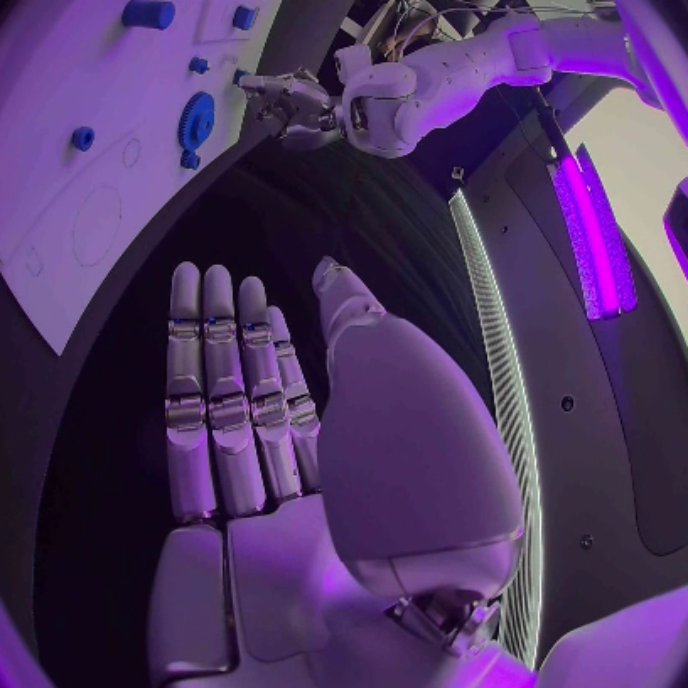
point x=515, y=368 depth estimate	1.26 meters
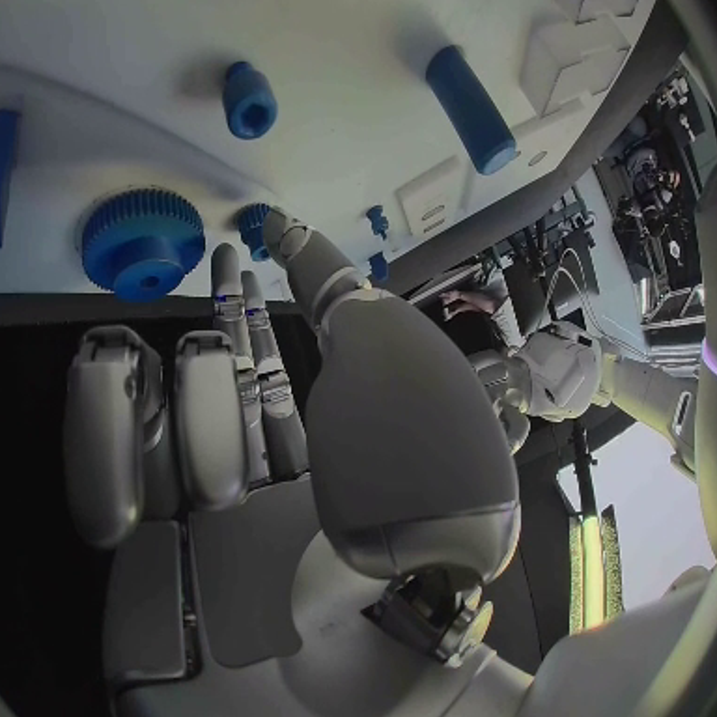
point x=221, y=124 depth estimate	0.05 meters
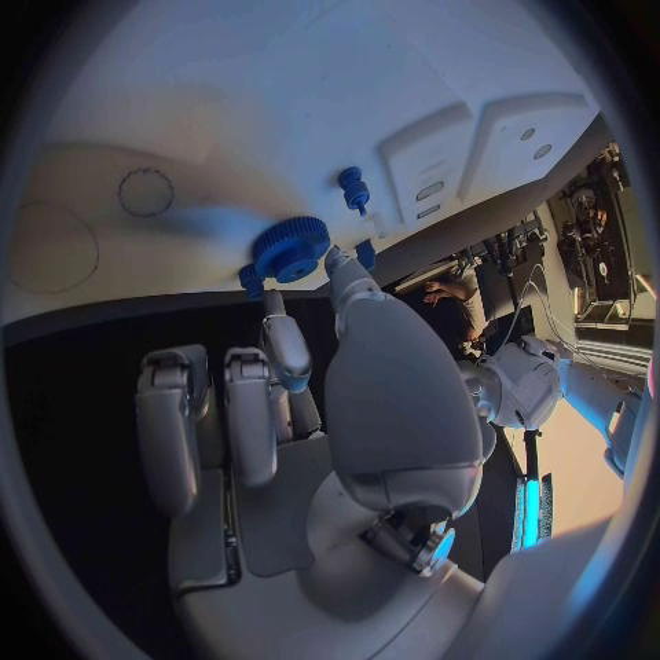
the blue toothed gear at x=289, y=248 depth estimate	0.12 meters
